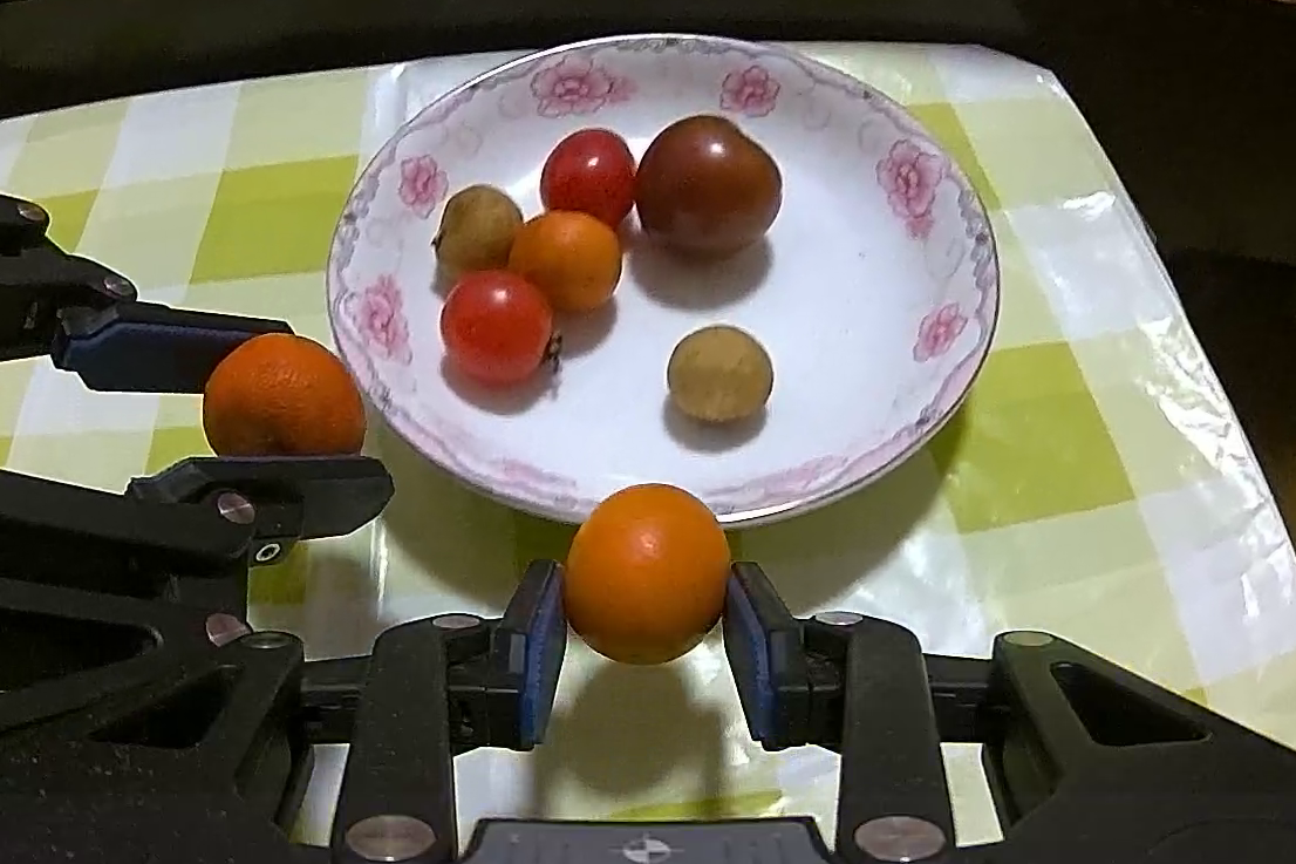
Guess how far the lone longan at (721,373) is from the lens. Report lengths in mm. 210 mm
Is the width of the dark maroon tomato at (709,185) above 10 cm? No
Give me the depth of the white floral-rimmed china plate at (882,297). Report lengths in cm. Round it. 24 cm
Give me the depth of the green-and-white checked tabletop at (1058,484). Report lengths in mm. 216 mm
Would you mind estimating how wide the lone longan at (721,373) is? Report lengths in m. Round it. 0.03 m
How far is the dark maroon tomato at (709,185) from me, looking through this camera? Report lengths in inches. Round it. 9 in
